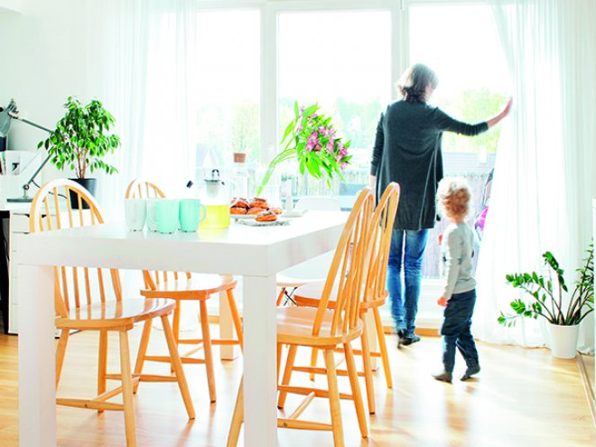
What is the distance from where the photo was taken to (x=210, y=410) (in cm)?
273

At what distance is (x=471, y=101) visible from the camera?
4.16 meters

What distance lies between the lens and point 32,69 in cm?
462

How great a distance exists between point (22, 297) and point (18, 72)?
306 centimetres

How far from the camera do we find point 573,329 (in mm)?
3595

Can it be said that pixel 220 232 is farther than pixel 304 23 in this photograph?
No

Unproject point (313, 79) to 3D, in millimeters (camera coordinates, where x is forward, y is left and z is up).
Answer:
(4365, -98, 903)

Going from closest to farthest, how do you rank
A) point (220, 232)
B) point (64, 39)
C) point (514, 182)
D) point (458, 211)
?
point (220, 232), point (458, 211), point (514, 182), point (64, 39)

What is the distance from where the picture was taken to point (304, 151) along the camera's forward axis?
3.08 m

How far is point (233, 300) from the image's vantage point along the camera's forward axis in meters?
3.18

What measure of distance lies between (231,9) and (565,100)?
207 cm

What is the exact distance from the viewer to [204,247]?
1.83 metres

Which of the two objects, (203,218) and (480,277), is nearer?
(203,218)

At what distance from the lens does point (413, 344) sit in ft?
12.5

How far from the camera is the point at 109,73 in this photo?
4377 mm

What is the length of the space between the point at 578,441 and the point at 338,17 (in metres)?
2.84

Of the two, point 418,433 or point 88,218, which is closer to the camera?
point 418,433

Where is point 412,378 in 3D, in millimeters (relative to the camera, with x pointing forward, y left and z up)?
(3165, -516, -702)

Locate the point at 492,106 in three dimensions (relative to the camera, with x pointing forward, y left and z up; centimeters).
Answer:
(413, -114, 69)

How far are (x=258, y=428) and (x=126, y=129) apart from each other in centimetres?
294

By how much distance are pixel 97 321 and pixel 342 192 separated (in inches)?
91.9

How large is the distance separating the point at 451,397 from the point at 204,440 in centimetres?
107

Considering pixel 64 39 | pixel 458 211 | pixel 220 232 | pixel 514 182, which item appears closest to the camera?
pixel 220 232
